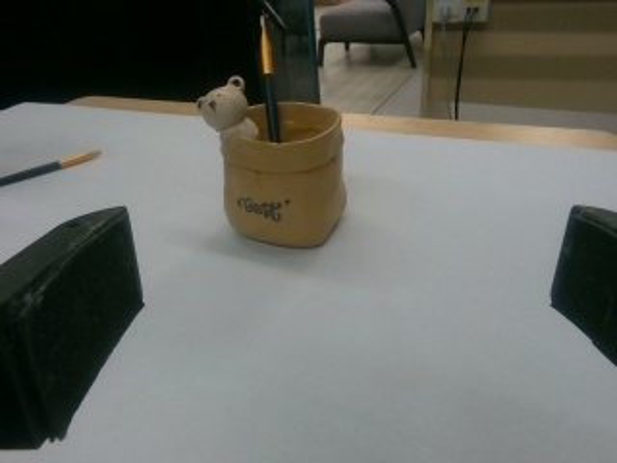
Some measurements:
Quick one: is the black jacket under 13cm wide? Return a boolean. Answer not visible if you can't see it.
not visible

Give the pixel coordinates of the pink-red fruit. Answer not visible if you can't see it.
not visible

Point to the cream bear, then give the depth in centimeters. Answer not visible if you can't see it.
x=226, y=108, 24cm

